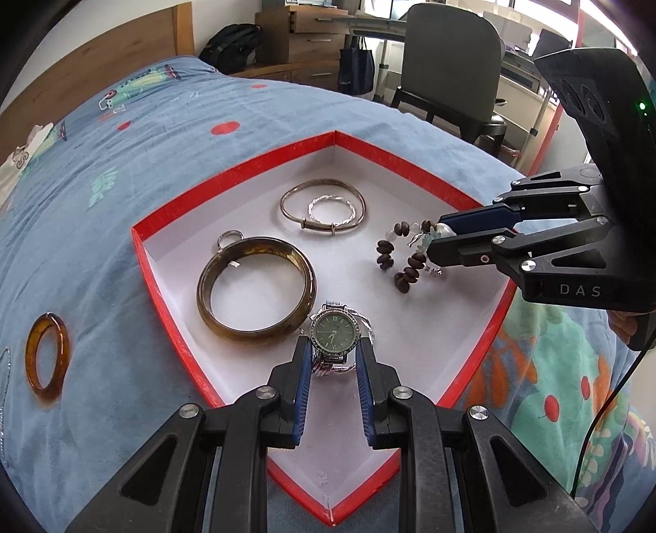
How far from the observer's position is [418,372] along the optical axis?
13.0cm

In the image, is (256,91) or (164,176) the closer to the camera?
(164,176)

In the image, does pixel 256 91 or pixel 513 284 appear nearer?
pixel 513 284

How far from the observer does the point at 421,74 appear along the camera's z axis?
696 millimetres

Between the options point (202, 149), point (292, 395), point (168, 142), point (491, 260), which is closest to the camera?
point (292, 395)

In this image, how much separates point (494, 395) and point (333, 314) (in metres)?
0.113

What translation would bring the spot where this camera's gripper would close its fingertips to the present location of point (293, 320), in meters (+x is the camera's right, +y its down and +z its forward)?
(-0.021, -0.012, 0.006)

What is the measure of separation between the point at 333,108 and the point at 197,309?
1.174 feet

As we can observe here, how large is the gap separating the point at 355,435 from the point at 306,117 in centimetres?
37.0

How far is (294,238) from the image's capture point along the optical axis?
18.1 centimetres

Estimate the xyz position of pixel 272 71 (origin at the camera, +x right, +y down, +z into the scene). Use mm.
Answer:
(-347, -1202, 1061)

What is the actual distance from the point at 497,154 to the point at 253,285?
1.365 m

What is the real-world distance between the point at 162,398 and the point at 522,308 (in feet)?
0.813

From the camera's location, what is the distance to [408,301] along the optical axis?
0.156m

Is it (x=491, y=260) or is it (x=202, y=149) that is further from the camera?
(x=202, y=149)

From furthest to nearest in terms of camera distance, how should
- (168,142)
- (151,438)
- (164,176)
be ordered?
(168,142), (164,176), (151,438)

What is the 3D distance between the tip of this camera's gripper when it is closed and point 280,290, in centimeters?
5.0

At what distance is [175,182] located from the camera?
21.3cm

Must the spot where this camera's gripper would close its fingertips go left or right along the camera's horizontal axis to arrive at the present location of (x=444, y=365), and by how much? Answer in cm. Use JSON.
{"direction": "right", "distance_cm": 6.6}

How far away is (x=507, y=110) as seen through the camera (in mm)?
925

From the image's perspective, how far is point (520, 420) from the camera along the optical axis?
11.3 centimetres

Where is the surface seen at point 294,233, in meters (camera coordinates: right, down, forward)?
(-0.028, -0.034, 0.184)

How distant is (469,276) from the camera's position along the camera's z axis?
0.169 m

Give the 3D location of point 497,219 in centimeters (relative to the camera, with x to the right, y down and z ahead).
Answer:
(10.3, -3.7, 13.2)

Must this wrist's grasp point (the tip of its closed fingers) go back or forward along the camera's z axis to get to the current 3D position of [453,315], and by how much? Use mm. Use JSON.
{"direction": "forward", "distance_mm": 21}

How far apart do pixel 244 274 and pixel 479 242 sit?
14.5 centimetres

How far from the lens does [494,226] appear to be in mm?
135
